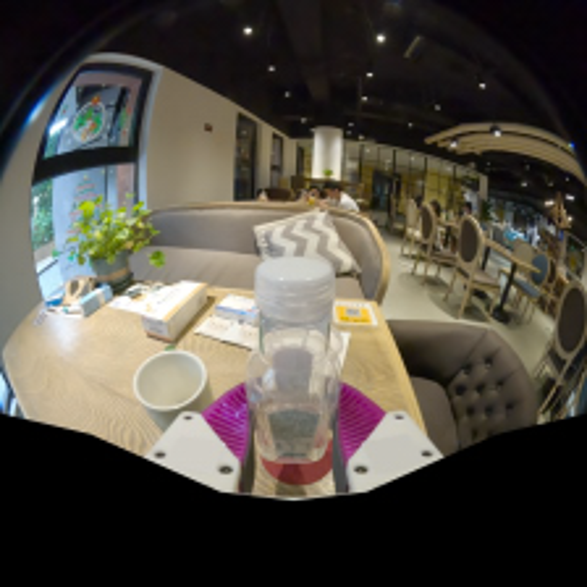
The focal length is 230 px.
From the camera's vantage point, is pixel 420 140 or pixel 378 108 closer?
pixel 378 108

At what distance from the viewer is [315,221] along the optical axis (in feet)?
4.133

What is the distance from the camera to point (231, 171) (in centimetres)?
318.2

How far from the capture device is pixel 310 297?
0.090 meters

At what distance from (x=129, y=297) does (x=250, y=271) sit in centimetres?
75.9

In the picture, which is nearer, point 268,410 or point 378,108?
point 268,410

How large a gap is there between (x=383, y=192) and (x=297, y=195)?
2971mm

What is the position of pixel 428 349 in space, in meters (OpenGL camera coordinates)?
(0.425, -0.180, -0.618)

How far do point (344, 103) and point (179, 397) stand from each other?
5.428m

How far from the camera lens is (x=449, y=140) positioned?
3.394 m

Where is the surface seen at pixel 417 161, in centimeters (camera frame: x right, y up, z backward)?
(345.4, 366.6, -487.7)

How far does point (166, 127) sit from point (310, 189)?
274.4 centimetres

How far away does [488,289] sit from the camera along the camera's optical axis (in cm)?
161.4

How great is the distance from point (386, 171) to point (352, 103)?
2.377m

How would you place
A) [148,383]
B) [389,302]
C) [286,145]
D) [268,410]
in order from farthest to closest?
[286,145] → [389,302] → [148,383] → [268,410]

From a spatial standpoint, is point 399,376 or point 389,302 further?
point 389,302

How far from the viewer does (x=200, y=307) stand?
0.489 metres

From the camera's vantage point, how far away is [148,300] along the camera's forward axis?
1.676 ft

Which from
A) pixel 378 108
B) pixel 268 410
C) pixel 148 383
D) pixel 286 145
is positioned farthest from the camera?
pixel 286 145

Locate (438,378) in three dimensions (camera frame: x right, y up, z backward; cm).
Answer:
(48.8, -28.9, -61.5)

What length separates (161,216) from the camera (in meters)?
1.456

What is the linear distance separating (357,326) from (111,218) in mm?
695

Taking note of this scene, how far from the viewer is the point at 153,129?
1.363m
